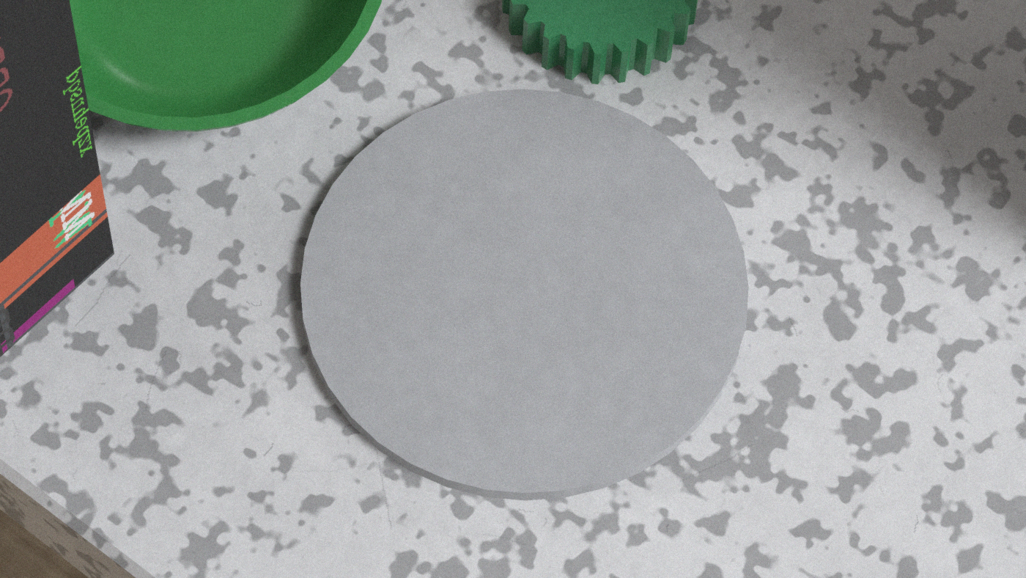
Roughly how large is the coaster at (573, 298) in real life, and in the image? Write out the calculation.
True span: about 9.3 cm
Edge pixels: (301, 275), (746, 313)
Span in the image = sqrt((746 - 301)^2 + (313 - 275)^2) = 447 px
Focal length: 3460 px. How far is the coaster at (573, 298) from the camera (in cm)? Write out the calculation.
Distance = focal length * true span / span in the image = 3460 * 9.3 / 447 = 72.0 cm
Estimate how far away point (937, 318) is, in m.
0.727
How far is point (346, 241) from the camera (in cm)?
72.7
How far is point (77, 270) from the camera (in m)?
0.718
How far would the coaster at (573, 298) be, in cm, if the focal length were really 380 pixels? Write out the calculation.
Distance = focal length * true span / span in the image = 380 * 9.3 / 447 = 7.9 cm
